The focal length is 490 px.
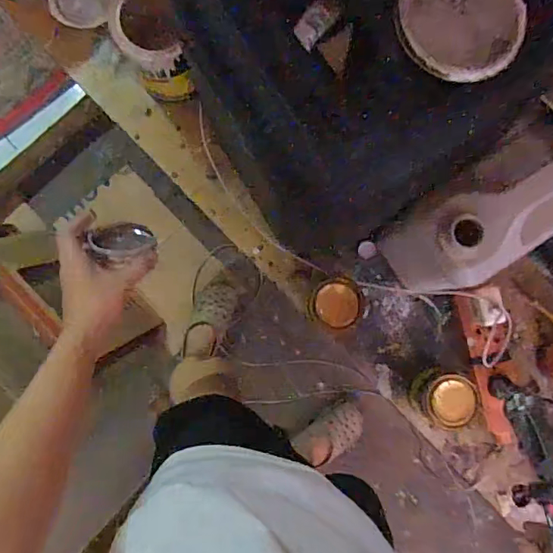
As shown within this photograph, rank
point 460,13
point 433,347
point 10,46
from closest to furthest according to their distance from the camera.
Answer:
point 460,13 → point 433,347 → point 10,46

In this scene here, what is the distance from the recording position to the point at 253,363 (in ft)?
4.314

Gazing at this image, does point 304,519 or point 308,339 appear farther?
point 308,339

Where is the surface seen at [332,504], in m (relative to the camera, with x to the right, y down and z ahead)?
(0.057, 0.228, 0.489)

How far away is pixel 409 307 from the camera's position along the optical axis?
684 millimetres

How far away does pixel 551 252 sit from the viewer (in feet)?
2.207

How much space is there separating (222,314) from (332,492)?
2.782ft

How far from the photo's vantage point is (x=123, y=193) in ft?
4.637

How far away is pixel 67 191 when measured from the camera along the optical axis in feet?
4.630

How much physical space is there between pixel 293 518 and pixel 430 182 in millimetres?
443

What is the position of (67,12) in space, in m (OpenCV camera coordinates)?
(-0.290, -0.367, 0.693)

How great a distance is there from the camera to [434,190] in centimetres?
64.8

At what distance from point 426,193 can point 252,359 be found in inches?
31.14

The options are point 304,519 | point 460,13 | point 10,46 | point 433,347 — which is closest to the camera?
point 460,13

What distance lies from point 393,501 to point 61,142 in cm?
132.4

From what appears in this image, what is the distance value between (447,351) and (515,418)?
35.1 cm

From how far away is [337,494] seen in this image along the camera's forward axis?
0.525 meters

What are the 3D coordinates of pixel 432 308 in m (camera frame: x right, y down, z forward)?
(0.216, 0.045, 0.680)

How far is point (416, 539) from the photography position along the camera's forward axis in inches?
50.14

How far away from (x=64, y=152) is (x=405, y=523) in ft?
4.480

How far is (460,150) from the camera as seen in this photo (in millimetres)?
622

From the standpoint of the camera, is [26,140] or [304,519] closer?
[304,519]

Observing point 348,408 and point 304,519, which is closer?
point 304,519
